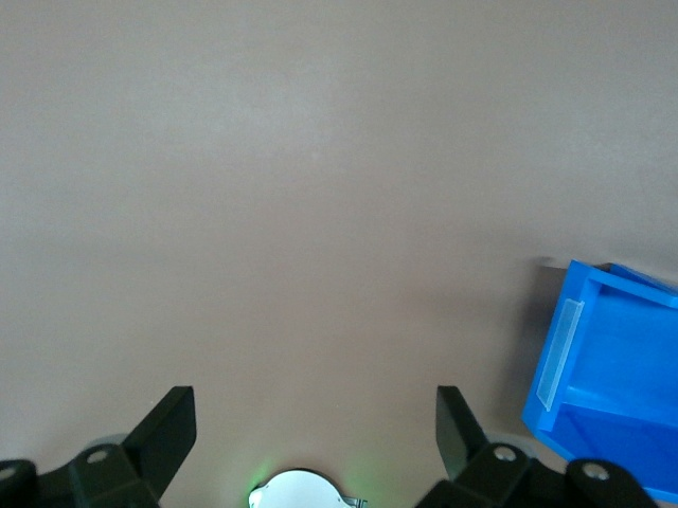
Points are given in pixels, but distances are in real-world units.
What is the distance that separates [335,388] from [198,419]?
0.250m

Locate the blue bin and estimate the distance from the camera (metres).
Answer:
(608, 359), 0.580 metres

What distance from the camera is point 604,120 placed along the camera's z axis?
52.0 cm

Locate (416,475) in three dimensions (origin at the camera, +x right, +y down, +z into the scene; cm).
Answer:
(12.1, 35.4, 66.4)

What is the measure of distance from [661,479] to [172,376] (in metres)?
0.699

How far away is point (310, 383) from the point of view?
65.5 centimetres

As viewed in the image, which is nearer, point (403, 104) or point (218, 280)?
point (403, 104)

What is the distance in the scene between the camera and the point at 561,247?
558mm

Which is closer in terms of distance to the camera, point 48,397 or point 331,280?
point 331,280

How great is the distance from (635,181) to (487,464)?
0.570 meters

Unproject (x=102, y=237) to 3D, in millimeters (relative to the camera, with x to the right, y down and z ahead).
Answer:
(-384, -34, 653)

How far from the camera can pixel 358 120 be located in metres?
0.562

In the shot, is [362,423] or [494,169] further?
[362,423]

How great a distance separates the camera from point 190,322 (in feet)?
2.172

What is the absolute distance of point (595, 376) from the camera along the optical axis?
23.13 inches

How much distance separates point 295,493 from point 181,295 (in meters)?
0.383

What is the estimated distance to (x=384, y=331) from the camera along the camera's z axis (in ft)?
2.034

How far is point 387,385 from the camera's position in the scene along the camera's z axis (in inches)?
25.10
